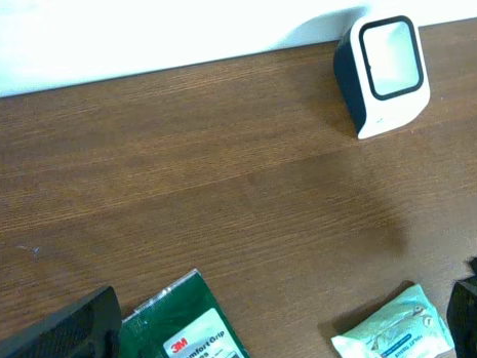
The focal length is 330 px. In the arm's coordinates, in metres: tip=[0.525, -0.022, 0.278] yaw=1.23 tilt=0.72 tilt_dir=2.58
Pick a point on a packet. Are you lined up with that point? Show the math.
Packet: pixel (402, 336)
Spot straight below the gripper: (237, 275)
Error right in the picture ≈ 0.179 m
Error up in the picture ≈ -0.064 m
Picture right, in the arm's axes = (cos(yaw), sin(yaw)) = (cos(1.23), sin(1.23)) = (0.334, 0.942)
Picture up, in the arm's axes = (-sin(yaw), cos(yaw)) = (-0.942, 0.334)
Move = error right * picture right + error up * picture up = 0.179 * (0.334, 0.942) + (-0.064) * (-0.942, 0.334) = (0.120, 0.147) m
New position = tip + move = (0.525, -0.022) + (0.120, 0.147) = (0.645, 0.125) m
Distance to move = sqrt(0.120^2 + 0.147^2) = 0.190 m
Lined up (within 0.02 m)? 0.190 >= 0.02, so no
